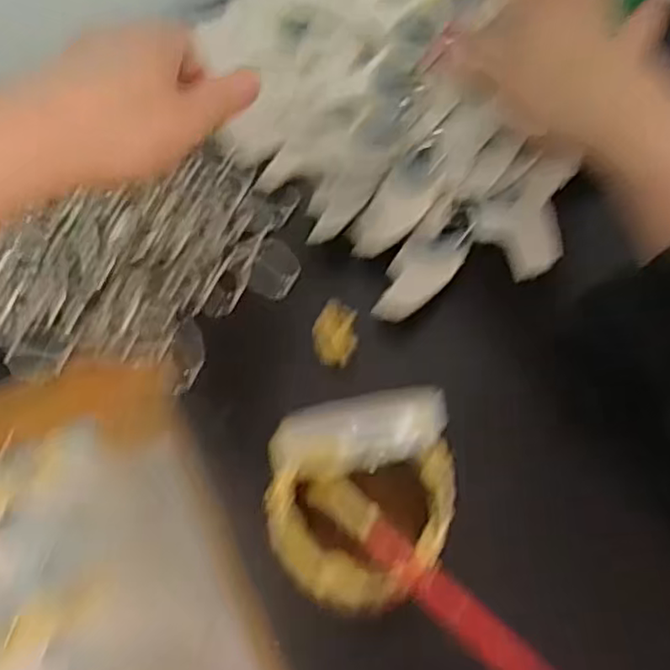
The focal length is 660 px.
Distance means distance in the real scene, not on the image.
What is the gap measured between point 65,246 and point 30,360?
0.228 feet

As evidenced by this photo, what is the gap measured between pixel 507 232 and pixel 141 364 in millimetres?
218

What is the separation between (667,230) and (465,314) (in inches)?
5.33

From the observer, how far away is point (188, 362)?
35.9cm

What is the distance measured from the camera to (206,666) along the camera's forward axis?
0.28 meters

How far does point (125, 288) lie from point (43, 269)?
0.05m

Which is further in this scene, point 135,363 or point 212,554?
point 135,363

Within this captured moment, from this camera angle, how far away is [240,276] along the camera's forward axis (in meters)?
0.39

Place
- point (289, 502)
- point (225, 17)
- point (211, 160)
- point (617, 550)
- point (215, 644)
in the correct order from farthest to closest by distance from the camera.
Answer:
point (225, 17) > point (211, 160) > point (617, 550) > point (215, 644) > point (289, 502)

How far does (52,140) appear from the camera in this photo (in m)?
0.21

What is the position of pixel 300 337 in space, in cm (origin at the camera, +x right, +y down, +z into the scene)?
(-2.0, 0.1, 36.7)

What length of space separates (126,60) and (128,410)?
0.572 ft

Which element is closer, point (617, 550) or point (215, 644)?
point (215, 644)

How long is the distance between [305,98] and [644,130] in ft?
0.71

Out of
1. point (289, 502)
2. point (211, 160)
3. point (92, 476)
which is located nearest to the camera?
point (289, 502)

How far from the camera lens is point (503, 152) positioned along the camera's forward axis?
1.243 ft

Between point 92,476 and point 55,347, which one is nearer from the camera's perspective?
point 92,476

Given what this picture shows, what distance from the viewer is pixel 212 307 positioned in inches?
14.81

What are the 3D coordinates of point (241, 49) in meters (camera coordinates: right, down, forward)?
(-0.065, -0.200, 0.459)

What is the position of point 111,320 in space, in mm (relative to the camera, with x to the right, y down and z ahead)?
(-125, -8, 366)

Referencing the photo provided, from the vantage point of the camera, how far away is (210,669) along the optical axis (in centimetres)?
28.2

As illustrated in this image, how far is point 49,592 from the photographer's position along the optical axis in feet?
1.00

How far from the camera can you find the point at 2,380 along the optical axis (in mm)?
359
